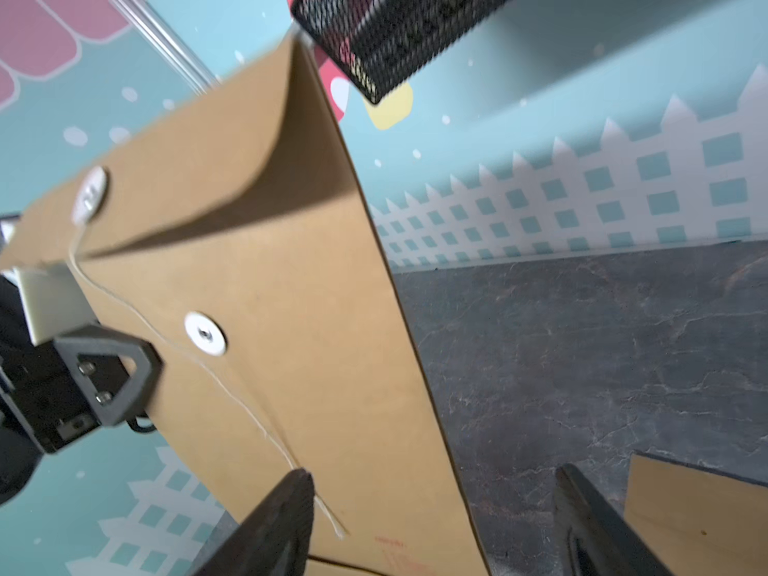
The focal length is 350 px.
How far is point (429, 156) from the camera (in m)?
0.552
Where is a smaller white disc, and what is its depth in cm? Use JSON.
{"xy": [206, 334], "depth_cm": 18.6}
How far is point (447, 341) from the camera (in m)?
0.567
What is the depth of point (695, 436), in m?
0.296
